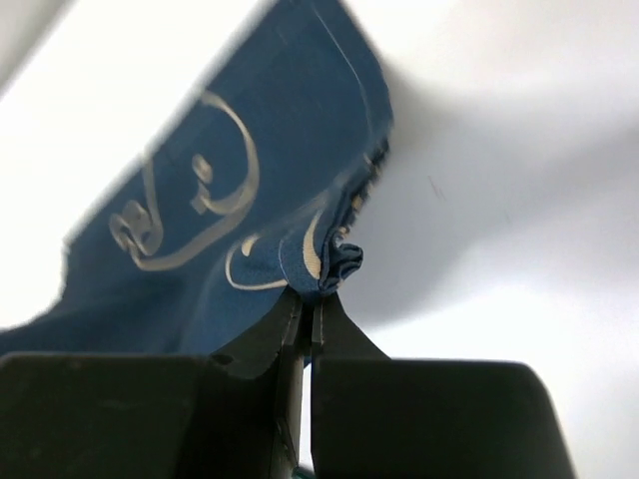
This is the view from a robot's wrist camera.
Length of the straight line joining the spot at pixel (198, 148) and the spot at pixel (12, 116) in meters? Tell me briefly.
roughly 0.365 m

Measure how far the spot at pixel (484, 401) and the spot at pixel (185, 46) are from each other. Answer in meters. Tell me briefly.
About 0.434 m, straight-line.

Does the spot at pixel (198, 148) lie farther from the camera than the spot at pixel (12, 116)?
no

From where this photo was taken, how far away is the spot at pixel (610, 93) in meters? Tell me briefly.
The spot at pixel (610, 93) sits about 0.236 m away.

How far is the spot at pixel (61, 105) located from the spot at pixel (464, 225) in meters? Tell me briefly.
0.505 m or so.

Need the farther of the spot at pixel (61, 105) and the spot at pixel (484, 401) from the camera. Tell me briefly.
The spot at pixel (61, 105), it's more distant.

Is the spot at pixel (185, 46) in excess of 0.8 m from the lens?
no

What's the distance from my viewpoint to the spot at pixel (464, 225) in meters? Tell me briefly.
It's about 0.287 m away.

